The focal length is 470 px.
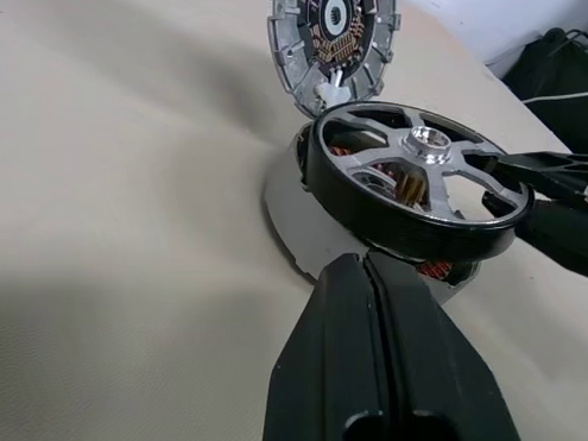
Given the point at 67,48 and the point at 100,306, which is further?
the point at 67,48

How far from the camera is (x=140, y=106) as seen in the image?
0.202 metres

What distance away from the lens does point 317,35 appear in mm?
198

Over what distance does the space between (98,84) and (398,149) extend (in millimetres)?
125

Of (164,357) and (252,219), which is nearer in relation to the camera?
(164,357)

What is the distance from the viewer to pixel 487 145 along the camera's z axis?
188 millimetres

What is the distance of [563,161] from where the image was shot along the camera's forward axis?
0.170 m

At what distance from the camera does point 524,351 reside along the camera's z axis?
0.222 meters

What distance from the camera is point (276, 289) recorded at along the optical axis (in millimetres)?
165

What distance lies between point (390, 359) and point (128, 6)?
0.257 m

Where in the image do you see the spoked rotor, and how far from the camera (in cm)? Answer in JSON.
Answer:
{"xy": [418, 175], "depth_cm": 15.9}

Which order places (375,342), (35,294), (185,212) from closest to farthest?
(375,342), (35,294), (185,212)

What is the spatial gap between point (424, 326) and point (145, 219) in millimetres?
114

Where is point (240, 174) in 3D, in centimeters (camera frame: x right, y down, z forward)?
(-2.3, -2.0, 20.5)

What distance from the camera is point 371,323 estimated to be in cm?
6.8

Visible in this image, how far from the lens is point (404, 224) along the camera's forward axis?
0.141 metres

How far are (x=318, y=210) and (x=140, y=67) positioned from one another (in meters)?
0.121

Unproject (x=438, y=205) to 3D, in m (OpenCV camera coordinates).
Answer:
(0.047, -0.005, 0.147)
